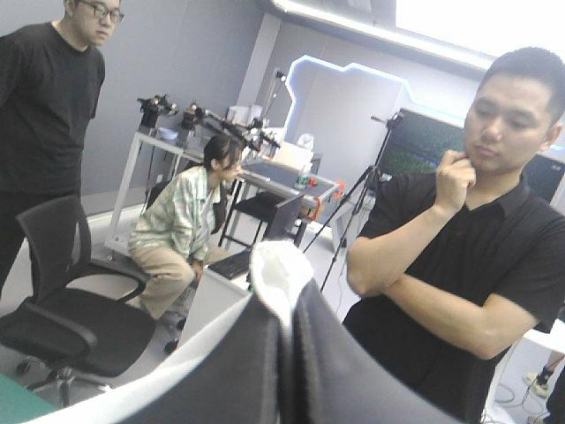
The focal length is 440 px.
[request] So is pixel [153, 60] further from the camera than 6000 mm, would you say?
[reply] No.
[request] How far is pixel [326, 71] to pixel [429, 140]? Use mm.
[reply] Somewhere around 1542 mm.
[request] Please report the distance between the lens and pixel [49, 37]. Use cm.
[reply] Estimated at 166.7 cm.
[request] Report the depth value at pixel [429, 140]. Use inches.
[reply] Its depth is about 192.9 in.
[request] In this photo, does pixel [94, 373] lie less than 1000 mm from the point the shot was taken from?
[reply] No.
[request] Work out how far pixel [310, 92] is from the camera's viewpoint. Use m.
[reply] Around 5.508 m.
